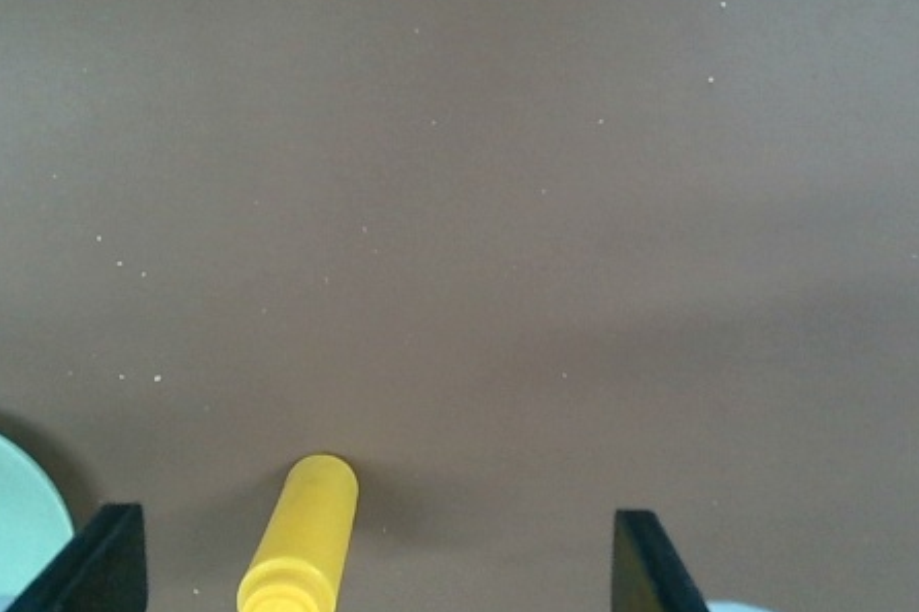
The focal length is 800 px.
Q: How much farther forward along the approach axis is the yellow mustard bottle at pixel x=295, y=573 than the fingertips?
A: Roughly 8.2 inches.
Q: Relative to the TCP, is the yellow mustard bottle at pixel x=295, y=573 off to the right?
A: No
